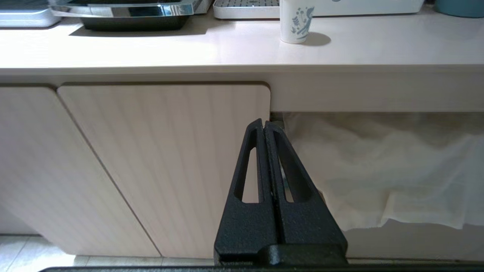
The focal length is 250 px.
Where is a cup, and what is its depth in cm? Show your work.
Pixel: (296, 10)
Edge pixels: (280, 21), (311, 21)
Size in pixels = 311 - 280 = 31 px
Actual size ≈ 5.6 cm
Depth = focal length · actual size / size in pixels = 250 · 5.6 / 31 = 45.2 cm
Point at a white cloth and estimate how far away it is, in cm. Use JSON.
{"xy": [394, 163], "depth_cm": 72.7}
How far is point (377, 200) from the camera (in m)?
0.775
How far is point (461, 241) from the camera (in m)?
0.877
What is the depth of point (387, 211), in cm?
75.2
